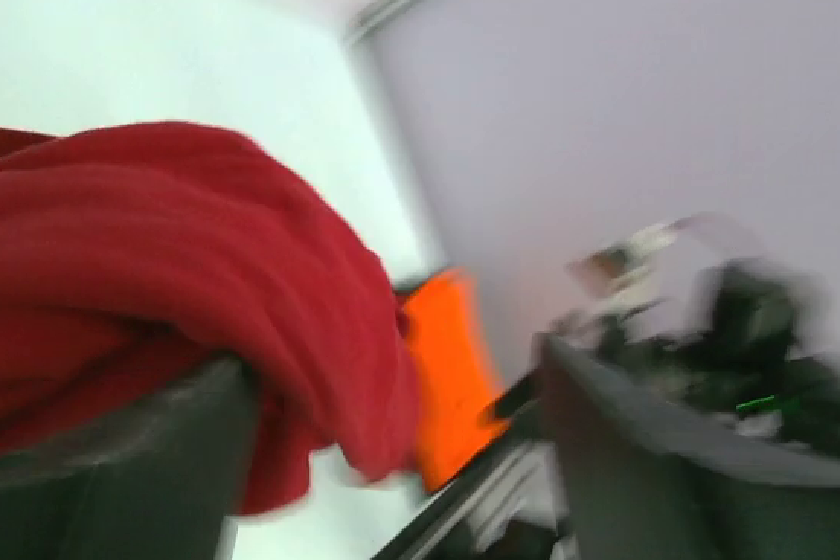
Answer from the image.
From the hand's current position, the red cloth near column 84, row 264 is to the left.
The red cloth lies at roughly 4.9 inches from the camera.
